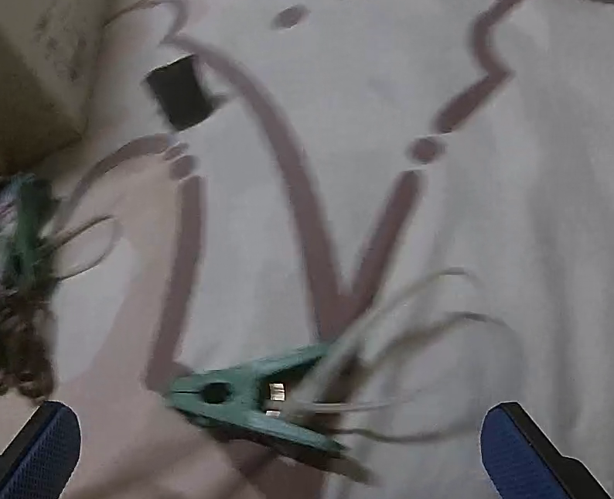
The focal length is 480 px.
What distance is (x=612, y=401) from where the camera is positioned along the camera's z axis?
106mm

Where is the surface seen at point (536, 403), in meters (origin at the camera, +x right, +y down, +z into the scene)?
(0.062, 0.040, 0.113)

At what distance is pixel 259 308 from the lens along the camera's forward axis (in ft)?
0.488

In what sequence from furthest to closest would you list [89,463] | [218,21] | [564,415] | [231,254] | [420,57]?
[218,21] → [420,57] → [231,254] → [89,463] → [564,415]

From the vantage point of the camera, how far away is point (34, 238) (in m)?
0.182

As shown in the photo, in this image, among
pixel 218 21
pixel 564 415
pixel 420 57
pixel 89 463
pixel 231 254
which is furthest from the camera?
pixel 218 21

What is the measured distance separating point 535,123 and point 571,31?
0.078 meters

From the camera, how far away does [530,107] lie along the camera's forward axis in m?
0.168

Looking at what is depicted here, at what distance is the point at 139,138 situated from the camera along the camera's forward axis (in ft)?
0.726

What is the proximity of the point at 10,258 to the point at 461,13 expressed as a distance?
0.797ft

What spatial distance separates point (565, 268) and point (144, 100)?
217 millimetres

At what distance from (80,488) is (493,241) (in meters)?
0.152

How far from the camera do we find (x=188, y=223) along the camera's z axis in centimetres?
17.9

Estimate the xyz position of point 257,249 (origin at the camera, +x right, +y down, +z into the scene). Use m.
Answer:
(-0.017, 0.000, 0.162)

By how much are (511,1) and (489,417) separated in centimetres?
21.4

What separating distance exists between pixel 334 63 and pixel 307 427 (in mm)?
165

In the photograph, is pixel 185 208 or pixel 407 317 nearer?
pixel 407 317

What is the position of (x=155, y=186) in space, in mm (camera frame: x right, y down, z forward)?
(-65, -27, 198)

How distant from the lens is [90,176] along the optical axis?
217mm

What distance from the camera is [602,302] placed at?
0.120 m

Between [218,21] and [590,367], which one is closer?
[590,367]

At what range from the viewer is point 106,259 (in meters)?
0.181

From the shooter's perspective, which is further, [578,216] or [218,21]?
[218,21]
